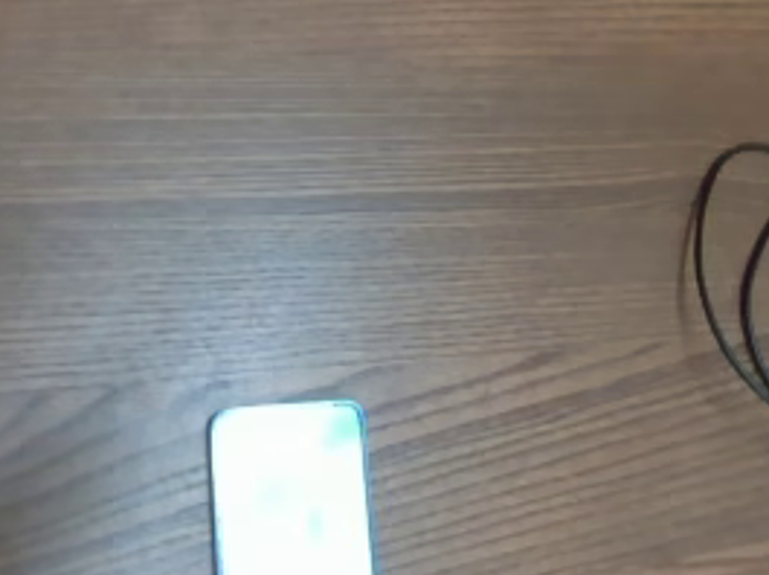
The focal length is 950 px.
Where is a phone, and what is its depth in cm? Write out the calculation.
Location: (291, 489)
Edge pixels: (215, 564), (371, 554)
Span in pixels = √((371 − 215)² + (564 − 554)²) = 156 px
Real span ≈ 7.5 cm
Distance from the camera = focal length × real span / span in pixels = 950 × 7.5 / 156 = 45.7 cm
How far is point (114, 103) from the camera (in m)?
0.482
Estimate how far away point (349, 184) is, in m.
0.516
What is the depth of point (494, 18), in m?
0.580
